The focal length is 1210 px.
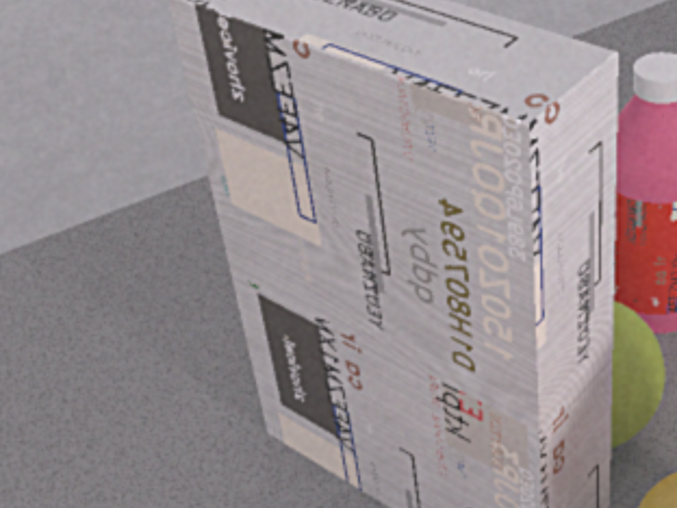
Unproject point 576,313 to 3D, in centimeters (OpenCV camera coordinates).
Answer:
(9.6, 2.4, 48.7)

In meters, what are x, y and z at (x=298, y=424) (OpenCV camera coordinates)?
(-0.021, 0.090, 0.650)

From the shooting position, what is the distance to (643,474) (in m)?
0.626

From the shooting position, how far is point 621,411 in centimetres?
59.8

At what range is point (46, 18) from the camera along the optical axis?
286.7cm

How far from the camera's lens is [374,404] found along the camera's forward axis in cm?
58.3

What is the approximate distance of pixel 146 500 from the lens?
65.8 cm

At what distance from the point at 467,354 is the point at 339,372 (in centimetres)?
10.0

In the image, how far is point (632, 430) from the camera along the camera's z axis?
611 millimetres

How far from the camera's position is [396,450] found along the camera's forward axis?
59.3 centimetres

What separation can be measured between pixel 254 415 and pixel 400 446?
132 millimetres

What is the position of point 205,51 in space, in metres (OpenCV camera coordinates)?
(-0.056, -0.086, 0.514)

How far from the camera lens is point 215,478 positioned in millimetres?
663

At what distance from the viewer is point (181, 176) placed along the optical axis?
229.8cm
